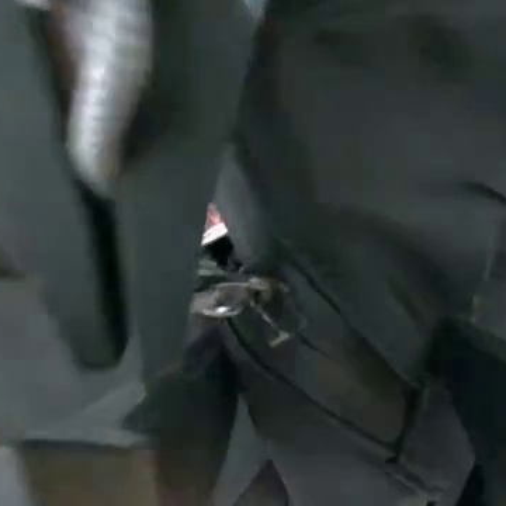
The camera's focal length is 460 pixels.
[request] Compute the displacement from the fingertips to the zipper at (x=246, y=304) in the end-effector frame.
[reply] 0.8in left, 0.6in up and 0.5in back from the fingertips.
